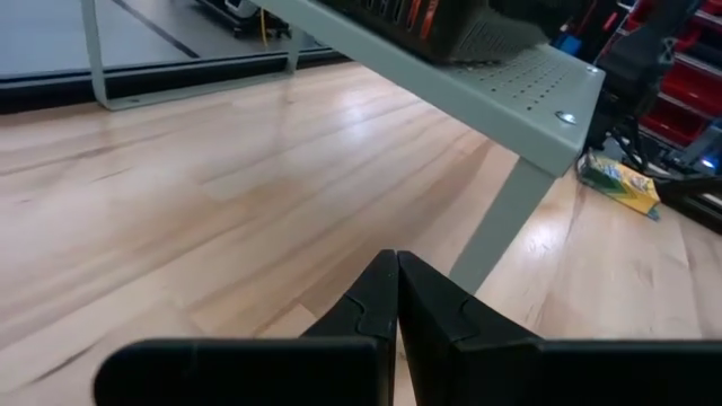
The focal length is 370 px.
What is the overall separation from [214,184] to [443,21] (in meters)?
0.209

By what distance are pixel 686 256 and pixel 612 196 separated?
108 millimetres

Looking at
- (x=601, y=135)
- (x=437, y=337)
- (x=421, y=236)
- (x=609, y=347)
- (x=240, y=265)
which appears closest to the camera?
(x=609, y=347)

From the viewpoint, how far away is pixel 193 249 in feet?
0.740

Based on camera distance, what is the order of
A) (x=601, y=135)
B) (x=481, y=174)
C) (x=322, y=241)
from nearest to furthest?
(x=322, y=241)
(x=481, y=174)
(x=601, y=135)

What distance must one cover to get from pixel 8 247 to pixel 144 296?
75 millimetres

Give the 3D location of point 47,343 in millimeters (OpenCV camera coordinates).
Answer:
(-143, 62, 164)

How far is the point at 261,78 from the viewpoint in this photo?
1.451 feet

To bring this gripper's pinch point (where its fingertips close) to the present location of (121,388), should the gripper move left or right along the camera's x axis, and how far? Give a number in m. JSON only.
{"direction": "left", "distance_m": 0.034}

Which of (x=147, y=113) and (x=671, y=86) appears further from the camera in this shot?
(x=671, y=86)

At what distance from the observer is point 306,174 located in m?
0.323

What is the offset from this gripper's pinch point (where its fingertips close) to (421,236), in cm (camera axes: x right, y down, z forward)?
(3.8, 0.6, 19.8)

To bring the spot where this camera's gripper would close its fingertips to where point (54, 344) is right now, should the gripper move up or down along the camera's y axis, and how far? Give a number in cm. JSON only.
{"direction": "down", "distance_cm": 4.4}

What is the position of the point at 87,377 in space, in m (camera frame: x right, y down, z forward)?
(-0.121, 0.075, 0.159)

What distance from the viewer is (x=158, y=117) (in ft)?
1.041

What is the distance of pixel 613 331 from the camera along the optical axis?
0.957ft

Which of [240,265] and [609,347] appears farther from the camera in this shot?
[240,265]

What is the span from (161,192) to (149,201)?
0.039ft

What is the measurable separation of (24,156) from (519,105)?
30.1 cm

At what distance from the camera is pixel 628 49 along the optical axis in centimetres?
49.7

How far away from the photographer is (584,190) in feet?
1.613

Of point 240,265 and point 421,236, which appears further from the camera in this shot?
point 421,236

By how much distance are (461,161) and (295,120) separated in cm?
20.2

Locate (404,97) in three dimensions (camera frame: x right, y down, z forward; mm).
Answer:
(60, -162, 544)

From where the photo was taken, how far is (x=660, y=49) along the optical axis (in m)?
0.484

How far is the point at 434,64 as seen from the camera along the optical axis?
0.471ft

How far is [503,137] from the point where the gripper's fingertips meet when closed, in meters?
0.065
